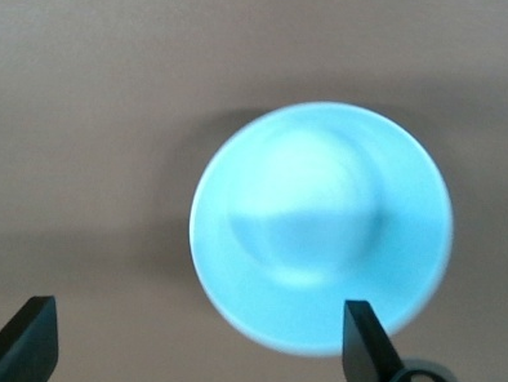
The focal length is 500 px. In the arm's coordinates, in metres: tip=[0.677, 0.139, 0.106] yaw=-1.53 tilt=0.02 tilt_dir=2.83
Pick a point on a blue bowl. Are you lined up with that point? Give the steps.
Blue bowl: pixel (321, 226)
Where the gripper would land: (215, 228)
Offset right in the picture ≈ 0.056 m
Offset up in the picture ≈ -0.007 m
Picture right, in the arm's axes = (cos(yaw), sin(yaw)) = (cos(-1.53), sin(-1.53)) = (0.041, -0.999)
Picture up, in the arm's axes = (-sin(yaw), cos(yaw)) = (0.999, 0.041)
Move = offset right × picture right + offset up × picture up = 0.056 × (0.041, -0.999) + (-0.007) × (0.999, 0.041) = (-0.005, -0.056) m
New position = tip + move = (0.677, 0.139) + (-0.005, -0.056) = (0.672, 0.083) m
Length of the move = √((-0.005)² + (-0.056)²) = 0.056 m
Lined up (within 0.02 m)? 0.056 ≥ 0.02, so no
